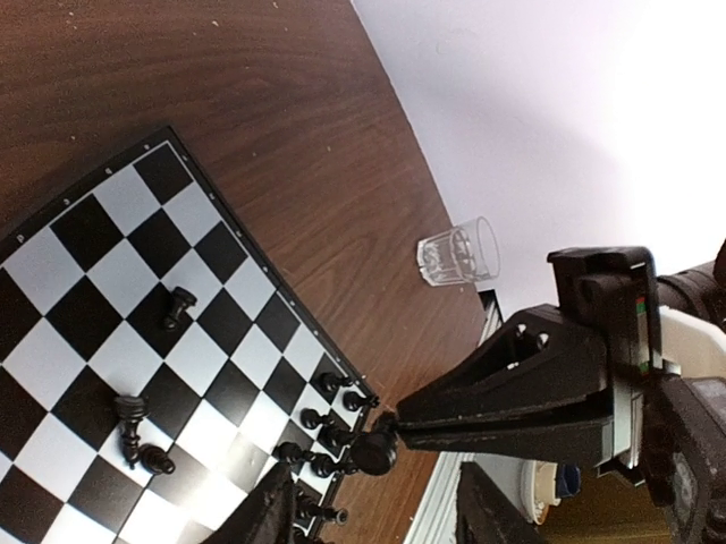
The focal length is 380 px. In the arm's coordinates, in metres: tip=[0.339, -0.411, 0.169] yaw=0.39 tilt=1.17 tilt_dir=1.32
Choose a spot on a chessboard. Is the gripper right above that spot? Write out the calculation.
Chessboard: at (92, 269)
Where the gripper would land: (160, 443)
Gap right in the picture ≈ -0.057 m
Gap up in the picture ≈ 0.081 m
Picture right, in the arm's axes = (cos(yaw), sin(yaw)) = (cos(0.39), sin(0.39)) = (0.925, 0.380)
Picture up, in the arm's axes = (-sin(yaw), cos(yaw)) = (-0.380, 0.925)
Move = gap right × picture right + gap up × picture up = -0.057 × (0.925, 0.380) + 0.081 × (-0.380, 0.925) = (-0.084, 0.053) m
Target = tip + move = (0.339, -0.411) + (-0.084, 0.053) = (0.255, -0.358) m
Length of the move = √((-0.084)² + 0.053²) = 0.099 m
Lined up (within 0.02 m)? 0.099 ≥ 0.02, so no
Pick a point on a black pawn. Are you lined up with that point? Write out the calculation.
Black pawn: at (354, 401)
Where the gripper would land: (160, 443)
Gap right in the picture ≈ 0.162 m
Gap up in the picture ≈ 0.044 m
Picture right, in the arm's axes = (cos(yaw), sin(yaw)) = (cos(0.39), sin(0.39)) = (0.925, 0.380)
Picture up, in the arm's axes = (-sin(yaw), cos(yaw)) = (-0.380, 0.925)
Move = gap right × picture right + gap up × picture up = 0.162 × (0.925, 0.380) + 0.044 × (-0.380, 0.925) = (0.133, 0.102) m
Target = tip + move = (0.339, -0.411) + (0.133, 0.102) = (0.472, -0.309) m
Length of the move = √(0.133² + 0.102²) = 0.168 m
Lined up (within 0.02 m)? 0.168 ≥ 0.02, so no
